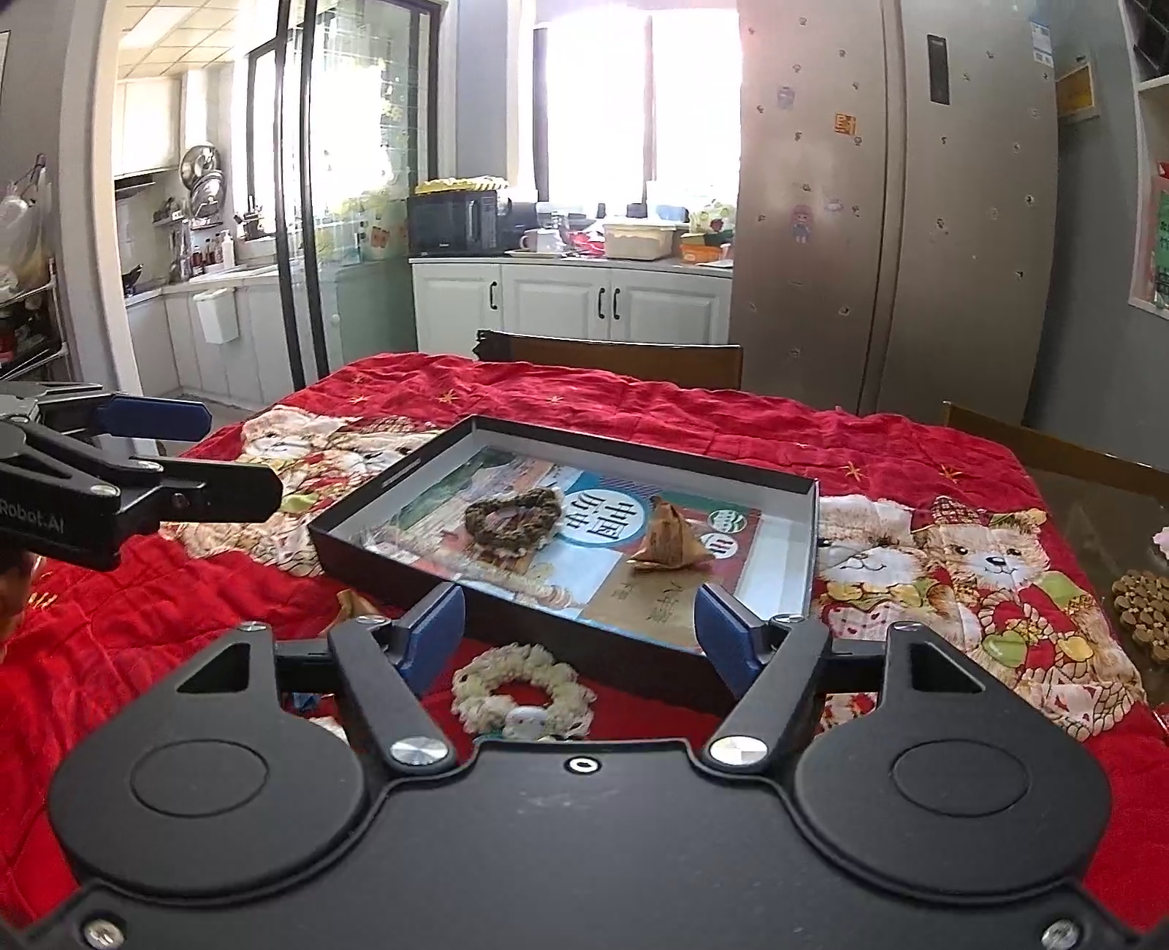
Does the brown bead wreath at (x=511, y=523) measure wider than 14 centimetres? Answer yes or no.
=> No
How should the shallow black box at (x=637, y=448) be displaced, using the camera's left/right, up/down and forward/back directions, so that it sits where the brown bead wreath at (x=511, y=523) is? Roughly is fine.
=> 10 centimetres to the left, 5 centimetres down, 7 centimetres back
